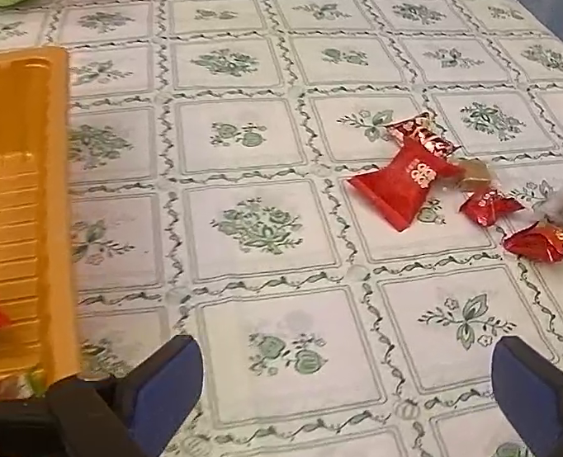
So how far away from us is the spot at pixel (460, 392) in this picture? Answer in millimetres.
294 mm from the camera.
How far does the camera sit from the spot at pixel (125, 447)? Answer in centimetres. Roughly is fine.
8 cm, roughly.
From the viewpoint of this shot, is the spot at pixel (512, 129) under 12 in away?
No
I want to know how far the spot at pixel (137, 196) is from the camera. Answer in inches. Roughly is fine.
The spot at pixel (137, 196) sits about 15 in away.
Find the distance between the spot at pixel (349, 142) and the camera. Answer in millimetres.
I'd estimate 426 mm.
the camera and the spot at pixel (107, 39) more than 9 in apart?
Yes
